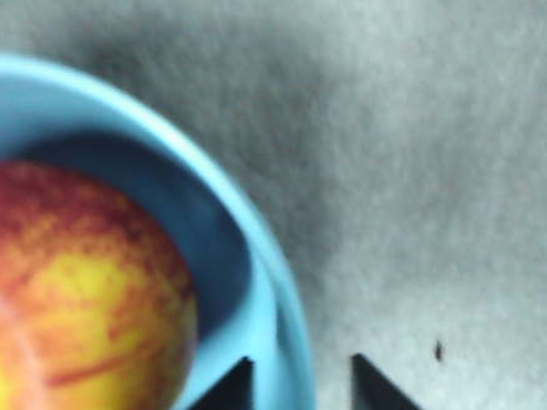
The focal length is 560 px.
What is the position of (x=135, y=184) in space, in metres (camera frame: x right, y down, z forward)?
(-0.035, -0.005, 0.144)

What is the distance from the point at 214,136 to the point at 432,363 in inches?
3.32

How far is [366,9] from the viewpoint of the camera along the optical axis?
0.141m

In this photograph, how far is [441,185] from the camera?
5.54 inches

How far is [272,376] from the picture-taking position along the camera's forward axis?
0.392ft

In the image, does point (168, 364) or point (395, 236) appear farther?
point (395, 236)

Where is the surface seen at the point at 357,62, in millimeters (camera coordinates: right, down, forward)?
(21, -36, 143)

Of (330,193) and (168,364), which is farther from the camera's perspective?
(330,193)

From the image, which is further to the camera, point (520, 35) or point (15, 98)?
point (520, 35)

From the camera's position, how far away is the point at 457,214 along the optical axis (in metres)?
0.140

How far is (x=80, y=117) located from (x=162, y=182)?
0.028 m

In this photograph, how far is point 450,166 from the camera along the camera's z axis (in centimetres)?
14.0

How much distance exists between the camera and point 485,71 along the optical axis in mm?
137

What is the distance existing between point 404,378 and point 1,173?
0.108 meters

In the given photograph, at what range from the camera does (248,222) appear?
0.312ft

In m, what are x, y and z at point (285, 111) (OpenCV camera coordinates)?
(0.003, -0.024, 0.147)

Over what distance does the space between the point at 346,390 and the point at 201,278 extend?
50 millimetres

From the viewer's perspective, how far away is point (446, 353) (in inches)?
5.65

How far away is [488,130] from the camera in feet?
0.451

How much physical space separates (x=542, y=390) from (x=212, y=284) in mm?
90

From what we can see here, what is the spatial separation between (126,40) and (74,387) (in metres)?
0.096
